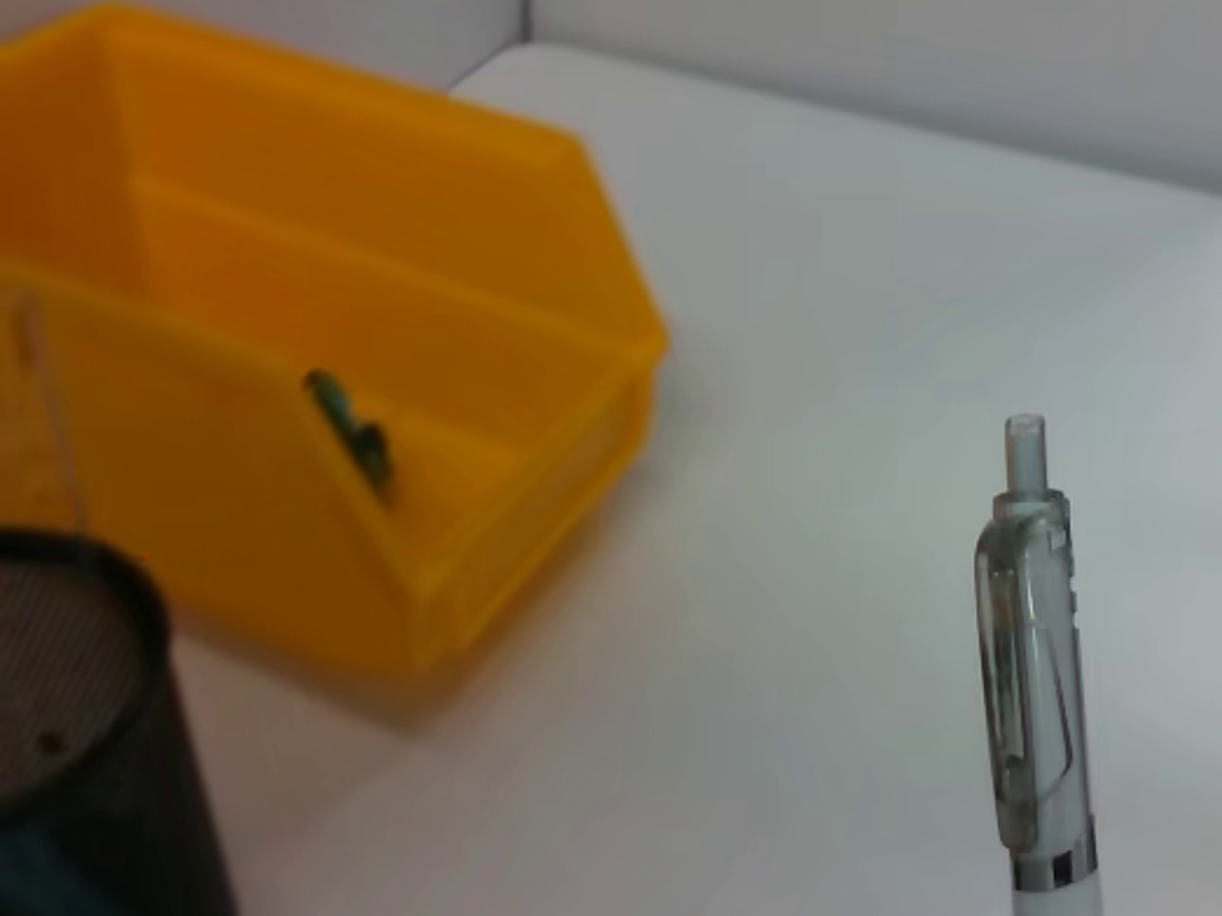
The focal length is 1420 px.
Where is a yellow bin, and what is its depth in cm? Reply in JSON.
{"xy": [237, 218], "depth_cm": 49.1}
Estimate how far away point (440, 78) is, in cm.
71.3
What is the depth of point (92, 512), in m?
0.412
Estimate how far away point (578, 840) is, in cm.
38.2
